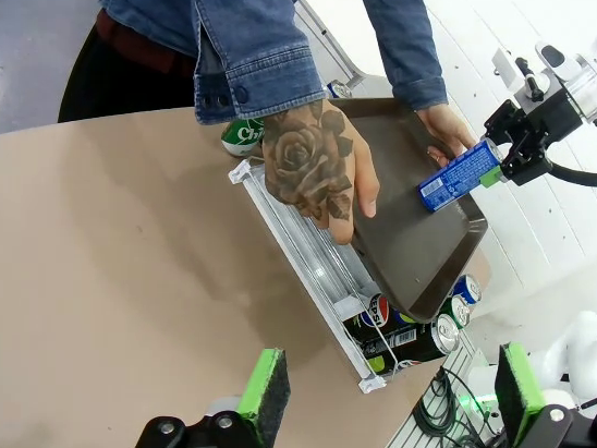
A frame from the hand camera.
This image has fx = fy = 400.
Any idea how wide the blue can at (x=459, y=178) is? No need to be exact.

5 cm

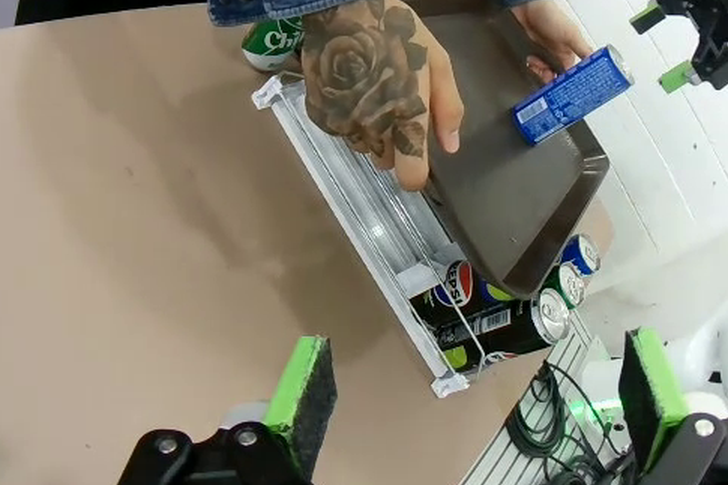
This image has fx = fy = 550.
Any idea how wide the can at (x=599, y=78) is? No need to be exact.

5 cm

